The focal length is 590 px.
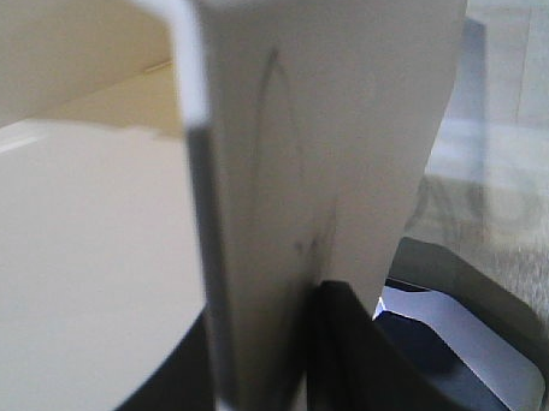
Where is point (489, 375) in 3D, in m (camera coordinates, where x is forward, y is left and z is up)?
(0.697, -0.247, -0.195)

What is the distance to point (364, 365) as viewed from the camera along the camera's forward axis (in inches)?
3.34

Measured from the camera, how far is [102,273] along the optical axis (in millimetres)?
298

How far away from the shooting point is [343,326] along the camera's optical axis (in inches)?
3.76

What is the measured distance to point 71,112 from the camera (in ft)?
1.41

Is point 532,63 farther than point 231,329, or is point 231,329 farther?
point 532,63

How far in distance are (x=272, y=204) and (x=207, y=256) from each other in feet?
0.06

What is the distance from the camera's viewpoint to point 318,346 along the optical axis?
10.0cm

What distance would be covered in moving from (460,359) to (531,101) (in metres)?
0.30

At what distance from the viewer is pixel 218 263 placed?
0.09 m

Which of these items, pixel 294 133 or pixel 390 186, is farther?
pixel 390 186

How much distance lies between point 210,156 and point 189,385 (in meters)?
0.03

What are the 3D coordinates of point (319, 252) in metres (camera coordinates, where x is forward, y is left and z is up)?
(0.137, -0.011, -0.011)

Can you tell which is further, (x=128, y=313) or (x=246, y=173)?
(x=128, y=313)

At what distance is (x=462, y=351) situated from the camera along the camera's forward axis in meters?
0.70

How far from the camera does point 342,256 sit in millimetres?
165

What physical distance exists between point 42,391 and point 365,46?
0.20m

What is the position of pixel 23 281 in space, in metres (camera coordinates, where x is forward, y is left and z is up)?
(0.288, 0.119, -0.036)

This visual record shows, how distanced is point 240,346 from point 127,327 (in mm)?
203

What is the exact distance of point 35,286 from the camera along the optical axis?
11.30 inches

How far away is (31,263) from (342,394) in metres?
0.25

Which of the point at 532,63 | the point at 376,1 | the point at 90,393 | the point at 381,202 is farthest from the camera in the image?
the point at 532,63

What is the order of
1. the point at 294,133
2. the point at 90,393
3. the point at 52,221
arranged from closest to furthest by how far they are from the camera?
the point at 294,133
the point at 90,393
the point at 52,221
